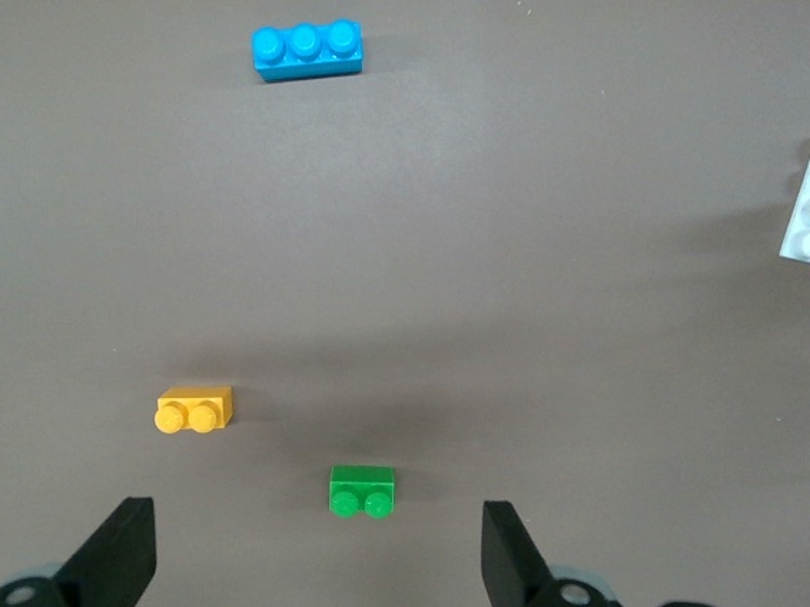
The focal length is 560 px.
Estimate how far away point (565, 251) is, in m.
0.542
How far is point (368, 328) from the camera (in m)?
0.553
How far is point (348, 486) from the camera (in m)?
0.535
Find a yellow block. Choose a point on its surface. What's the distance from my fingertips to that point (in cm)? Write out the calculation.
Where the fingertips would meet: at (321, 512), depth ≈ 16.4 cm
Yellow block: at (201, 410), depth ≈ 51.5 cm
Ahead = object depth - fingertip depth = 51.5 - 16.4 = 35.1 cm
Right of the fingertips ≈ -13.4 cm
Down from the fingertips ≈ 3.8 cm
Distance = sqrt(ahead^2 + right^2 + down^2) = sqrt(35.1^2 + (-13.4)^2 + 3.8^2) = 37.8 cm
